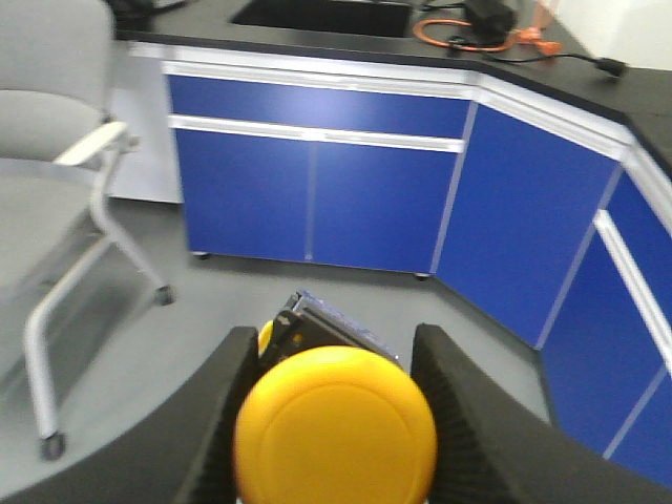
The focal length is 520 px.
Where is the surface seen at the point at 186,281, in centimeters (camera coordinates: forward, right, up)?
(168.6, -48.4, -14.9)

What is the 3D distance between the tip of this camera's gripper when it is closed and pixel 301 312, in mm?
38

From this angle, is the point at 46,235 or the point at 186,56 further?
the point at 186,56

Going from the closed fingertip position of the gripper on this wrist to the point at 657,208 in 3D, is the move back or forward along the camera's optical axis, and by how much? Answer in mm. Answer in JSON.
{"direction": "forward", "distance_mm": 815}

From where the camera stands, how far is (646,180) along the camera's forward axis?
0.98 meters

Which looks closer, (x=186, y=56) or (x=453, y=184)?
(x=186, y=56)

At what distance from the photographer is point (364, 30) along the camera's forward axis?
1505 mm

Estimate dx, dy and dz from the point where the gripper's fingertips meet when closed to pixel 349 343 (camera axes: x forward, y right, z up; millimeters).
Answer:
(34, 4, -2)

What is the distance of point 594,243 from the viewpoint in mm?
1166

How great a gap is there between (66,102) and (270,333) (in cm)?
130.7

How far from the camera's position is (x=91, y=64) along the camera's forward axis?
1.23 meters

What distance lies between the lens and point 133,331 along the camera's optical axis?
1.50m

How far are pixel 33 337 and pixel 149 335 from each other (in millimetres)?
421

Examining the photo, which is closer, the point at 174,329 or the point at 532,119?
the point at 532,119

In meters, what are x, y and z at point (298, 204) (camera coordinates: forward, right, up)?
(1.551, -0.111, 0.094)

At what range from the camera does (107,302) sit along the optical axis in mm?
1589

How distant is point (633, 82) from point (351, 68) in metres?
0.64

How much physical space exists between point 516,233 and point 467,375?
4.394 ft

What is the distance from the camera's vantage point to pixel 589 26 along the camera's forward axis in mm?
1415

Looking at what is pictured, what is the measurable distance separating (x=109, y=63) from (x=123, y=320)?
728mm

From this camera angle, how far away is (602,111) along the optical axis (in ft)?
3.51

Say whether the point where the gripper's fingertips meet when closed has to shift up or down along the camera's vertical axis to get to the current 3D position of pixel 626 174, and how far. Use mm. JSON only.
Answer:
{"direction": "up", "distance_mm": 154}

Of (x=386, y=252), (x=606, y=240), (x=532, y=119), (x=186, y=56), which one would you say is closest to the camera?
(x=606, y=240)

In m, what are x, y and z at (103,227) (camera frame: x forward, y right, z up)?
(1.245, -0.553, 0.020)

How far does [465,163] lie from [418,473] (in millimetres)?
1374

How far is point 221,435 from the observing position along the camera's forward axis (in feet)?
0.27

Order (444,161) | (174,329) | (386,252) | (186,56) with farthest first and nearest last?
1. (386,252)
2. (174,329)
3. (444,161)
4. (186,56)
